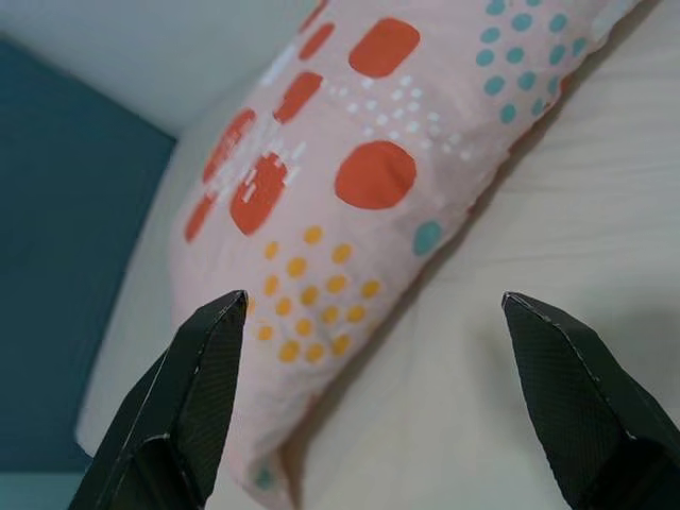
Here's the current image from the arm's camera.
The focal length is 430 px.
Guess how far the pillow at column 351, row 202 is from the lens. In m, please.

About 0.338 metres from the camera.

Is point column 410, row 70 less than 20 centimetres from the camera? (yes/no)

No

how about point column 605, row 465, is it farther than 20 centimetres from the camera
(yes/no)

No

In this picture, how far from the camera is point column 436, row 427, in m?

I'd say 0.324 metres.

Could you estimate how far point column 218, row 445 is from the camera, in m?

Approximately 0.085 metres.

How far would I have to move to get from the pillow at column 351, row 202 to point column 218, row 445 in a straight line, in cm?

The distance is about 26.5 centimetres.

